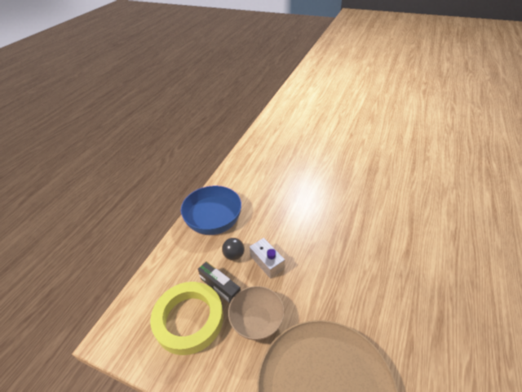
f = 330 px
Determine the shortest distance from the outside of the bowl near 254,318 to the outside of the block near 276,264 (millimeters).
34
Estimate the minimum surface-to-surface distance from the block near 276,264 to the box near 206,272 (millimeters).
61
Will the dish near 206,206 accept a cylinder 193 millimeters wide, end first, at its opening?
no
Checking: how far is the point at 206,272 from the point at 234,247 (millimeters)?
66
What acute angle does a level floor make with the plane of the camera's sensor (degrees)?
46
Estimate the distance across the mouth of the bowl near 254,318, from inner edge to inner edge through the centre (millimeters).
86
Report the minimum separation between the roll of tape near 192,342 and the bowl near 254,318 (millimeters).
12
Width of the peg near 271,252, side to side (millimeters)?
17
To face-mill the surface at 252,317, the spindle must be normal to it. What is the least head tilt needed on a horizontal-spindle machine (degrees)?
90
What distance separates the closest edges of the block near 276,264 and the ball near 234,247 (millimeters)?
9
